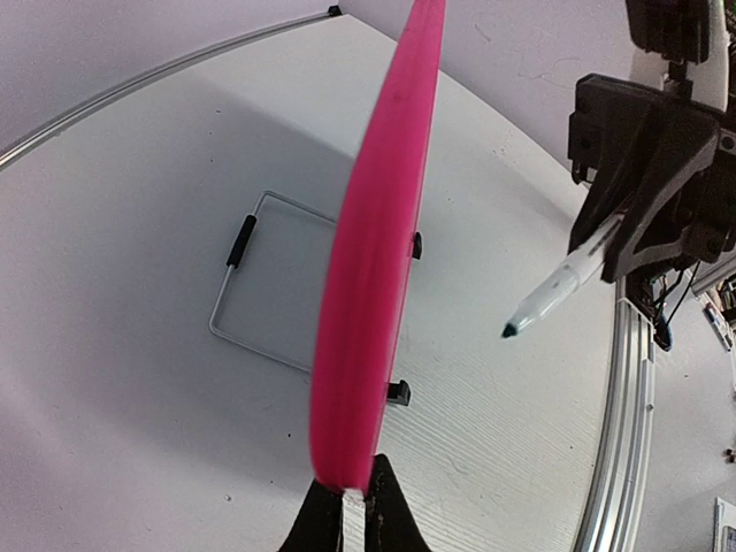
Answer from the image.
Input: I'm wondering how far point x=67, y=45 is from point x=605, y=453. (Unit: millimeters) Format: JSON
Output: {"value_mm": 771}
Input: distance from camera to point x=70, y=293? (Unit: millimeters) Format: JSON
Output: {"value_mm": 258}
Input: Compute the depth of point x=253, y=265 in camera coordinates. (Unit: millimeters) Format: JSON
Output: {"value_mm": 337}
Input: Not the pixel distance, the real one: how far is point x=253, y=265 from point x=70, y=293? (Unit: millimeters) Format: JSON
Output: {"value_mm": 163}
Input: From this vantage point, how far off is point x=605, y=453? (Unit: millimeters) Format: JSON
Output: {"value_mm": 368}
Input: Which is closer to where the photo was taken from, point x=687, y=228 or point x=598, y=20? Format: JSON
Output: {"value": "point x=687, y=228"}
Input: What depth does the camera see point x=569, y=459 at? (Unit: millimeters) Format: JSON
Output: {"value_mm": 351}
